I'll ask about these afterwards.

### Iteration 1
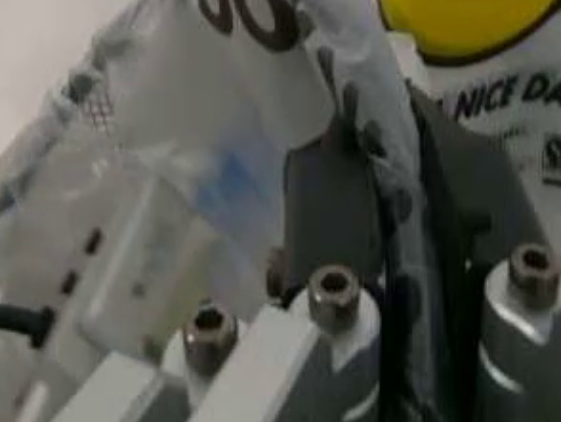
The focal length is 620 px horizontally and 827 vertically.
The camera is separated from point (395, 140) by 4.4 in.
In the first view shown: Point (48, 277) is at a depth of 8.1 in.
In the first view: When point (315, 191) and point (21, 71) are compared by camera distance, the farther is point (21, 71).

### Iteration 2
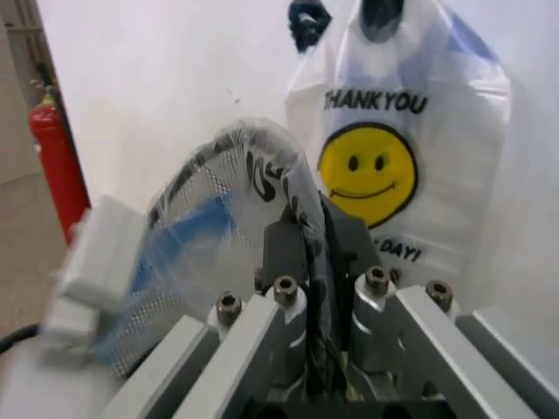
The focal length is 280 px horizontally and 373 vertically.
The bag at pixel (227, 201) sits 6.2 in from the camera.
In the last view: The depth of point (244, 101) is 19.2 in.
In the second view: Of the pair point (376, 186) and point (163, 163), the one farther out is point (163, 163).
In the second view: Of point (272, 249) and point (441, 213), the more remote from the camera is point (441, 213).
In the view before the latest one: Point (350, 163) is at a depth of 4.3 in.
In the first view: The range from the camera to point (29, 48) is 25.8 in.
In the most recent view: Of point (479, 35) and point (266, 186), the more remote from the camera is point (479, 35).
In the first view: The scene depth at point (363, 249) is 3.8 in.
